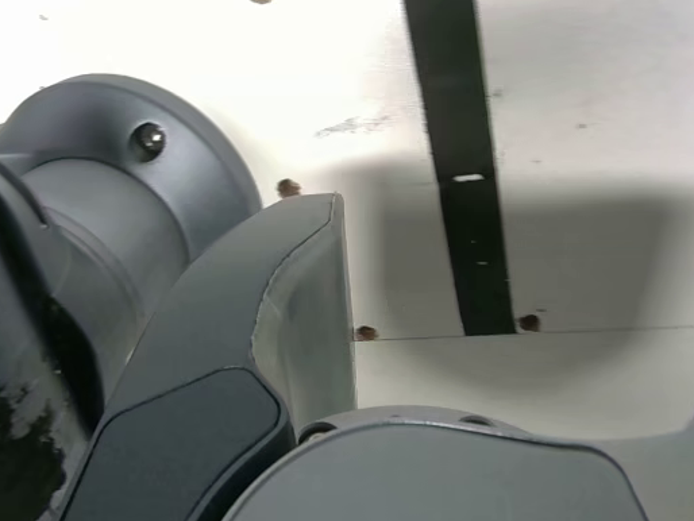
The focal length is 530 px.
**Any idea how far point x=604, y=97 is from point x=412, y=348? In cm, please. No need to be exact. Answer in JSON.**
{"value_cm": 12}

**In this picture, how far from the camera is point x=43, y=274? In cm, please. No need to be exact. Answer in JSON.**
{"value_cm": 12}

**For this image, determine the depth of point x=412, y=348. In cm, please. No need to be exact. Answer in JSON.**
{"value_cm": 22}

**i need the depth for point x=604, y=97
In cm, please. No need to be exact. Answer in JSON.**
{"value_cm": 15}

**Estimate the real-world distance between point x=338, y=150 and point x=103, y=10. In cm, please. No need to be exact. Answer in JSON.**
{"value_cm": 9}

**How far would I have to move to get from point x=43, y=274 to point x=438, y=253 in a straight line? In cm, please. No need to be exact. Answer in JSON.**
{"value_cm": 13}

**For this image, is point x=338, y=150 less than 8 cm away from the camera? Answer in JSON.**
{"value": false}

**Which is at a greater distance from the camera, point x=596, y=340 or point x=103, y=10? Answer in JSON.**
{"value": "point x=596, y=340"}

